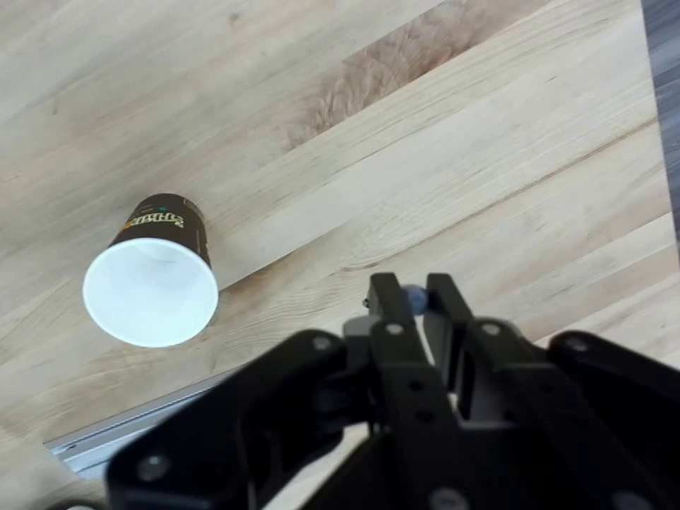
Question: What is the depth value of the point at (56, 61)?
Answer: 36.4 cm

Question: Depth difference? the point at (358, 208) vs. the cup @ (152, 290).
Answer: 9.3 cm

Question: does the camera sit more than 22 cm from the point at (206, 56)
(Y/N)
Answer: Y

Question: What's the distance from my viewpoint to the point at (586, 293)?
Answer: 57.5 cm

